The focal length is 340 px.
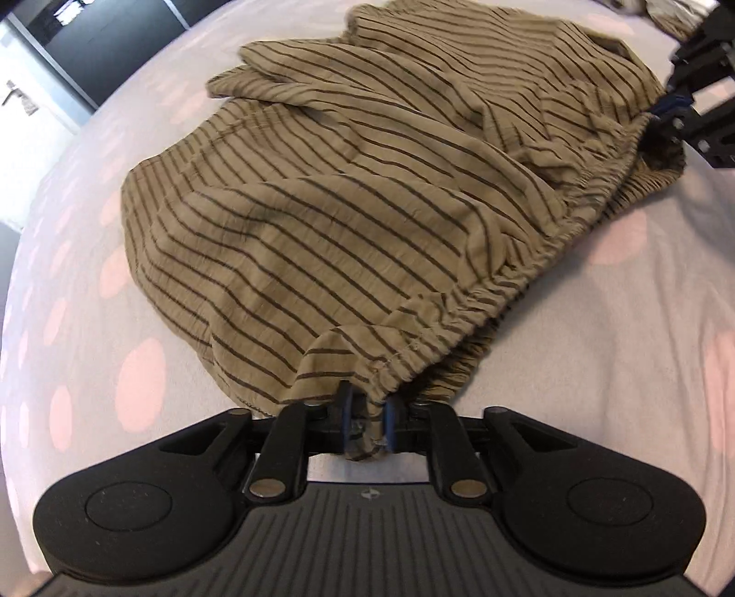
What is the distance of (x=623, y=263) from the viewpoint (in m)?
0.12

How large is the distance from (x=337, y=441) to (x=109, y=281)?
249 mm

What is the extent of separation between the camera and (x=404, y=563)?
0.04 meters

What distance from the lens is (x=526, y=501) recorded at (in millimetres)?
52

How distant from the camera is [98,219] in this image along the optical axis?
282mm

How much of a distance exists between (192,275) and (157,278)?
0.110 feet

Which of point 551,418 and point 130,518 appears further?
point 551,418

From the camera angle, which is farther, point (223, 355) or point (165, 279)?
point (165, 279)

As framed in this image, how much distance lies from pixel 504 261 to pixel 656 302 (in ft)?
0.24

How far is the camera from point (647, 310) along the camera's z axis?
108mm

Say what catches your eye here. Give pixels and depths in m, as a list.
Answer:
- bed (643, 368): 0.101 m
- striped garment (349, 221): 0.144 m

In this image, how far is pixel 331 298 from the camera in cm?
14.9

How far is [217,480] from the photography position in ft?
0.19

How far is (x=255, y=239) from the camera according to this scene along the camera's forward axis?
15.3 cm

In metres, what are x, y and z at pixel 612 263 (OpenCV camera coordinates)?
(0.104, -0.019, 0.121)

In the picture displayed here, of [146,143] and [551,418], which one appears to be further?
[146,143]

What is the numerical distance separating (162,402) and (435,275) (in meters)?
0.16

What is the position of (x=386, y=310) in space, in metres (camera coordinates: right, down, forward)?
(0.006, 0.001, 0.143)
